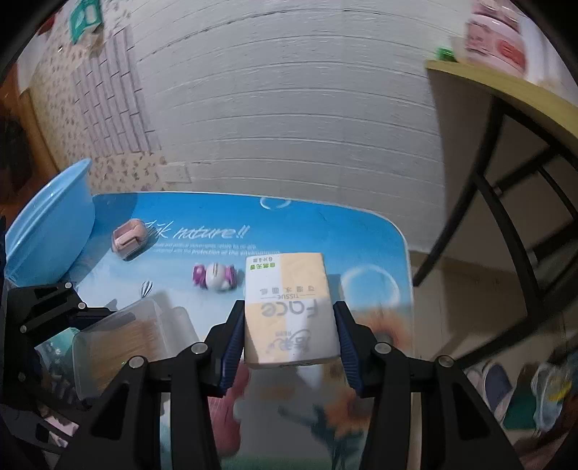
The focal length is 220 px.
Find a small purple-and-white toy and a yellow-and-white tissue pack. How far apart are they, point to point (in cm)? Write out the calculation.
Small purple-and-white toy: pixel (217, 276), depth ≈ 16.0 cm
Yellow-and-white tissue pack: pixel (289, 320), depth ≈ 10.4 cm
Difference across the image ≈ 5.6 cm
Depth difference = 16.0 − 10.4 = 5.6 cm
Distance = √(difference across the image² + depth difference²) = √(5.6² + 5.6²) = 7.9 cm
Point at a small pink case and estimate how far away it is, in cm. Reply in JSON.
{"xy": [131, 235], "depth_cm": 18.7}
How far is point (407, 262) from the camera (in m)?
0.18
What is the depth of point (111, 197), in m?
0.30
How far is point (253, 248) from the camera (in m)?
0.20
